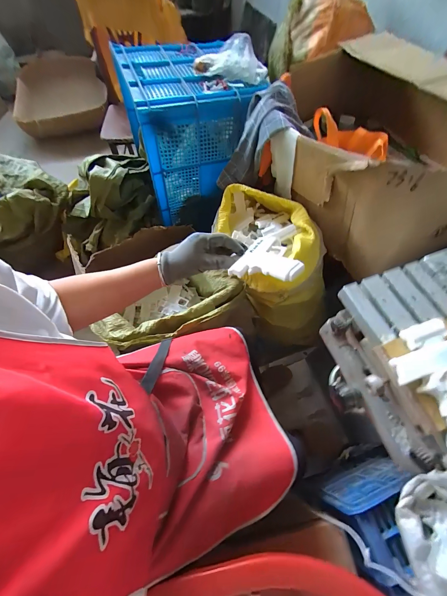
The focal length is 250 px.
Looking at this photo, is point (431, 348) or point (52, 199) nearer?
point (431, 348)

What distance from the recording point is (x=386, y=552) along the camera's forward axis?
0.492 metres

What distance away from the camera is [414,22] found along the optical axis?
0.890 m

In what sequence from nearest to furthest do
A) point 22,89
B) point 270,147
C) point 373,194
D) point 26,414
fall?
point 26,414 → point 373,194 → point 270,147 → point 22,89

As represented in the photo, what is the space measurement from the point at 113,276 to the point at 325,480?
0.885 meters

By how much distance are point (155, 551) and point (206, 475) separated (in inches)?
5.01

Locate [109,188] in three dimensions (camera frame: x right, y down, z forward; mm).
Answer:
(-435, -417, 947)

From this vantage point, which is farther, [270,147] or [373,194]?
[270,147]

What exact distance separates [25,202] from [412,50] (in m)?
1.585

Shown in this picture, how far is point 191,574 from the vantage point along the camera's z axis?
381mm

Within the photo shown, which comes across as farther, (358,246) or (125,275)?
(358,246)

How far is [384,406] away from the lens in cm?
31.0

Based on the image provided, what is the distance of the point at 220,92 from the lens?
80.7cm

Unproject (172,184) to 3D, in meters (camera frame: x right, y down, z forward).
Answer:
(-0.203, -0.453, 0.992)

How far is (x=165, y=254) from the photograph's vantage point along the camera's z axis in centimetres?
42.3

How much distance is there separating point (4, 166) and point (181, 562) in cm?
148.7

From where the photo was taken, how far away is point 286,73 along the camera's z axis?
77.7 cm

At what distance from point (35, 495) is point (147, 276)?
0.301 meters

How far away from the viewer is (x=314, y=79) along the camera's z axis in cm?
82.6

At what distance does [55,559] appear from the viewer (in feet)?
0.550

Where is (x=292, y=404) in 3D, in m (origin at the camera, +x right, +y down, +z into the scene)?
(0.278, 0.431, 1.003)

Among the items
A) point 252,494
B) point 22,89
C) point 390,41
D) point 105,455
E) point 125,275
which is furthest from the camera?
point 22,89

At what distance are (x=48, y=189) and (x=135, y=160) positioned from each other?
1.297 feet
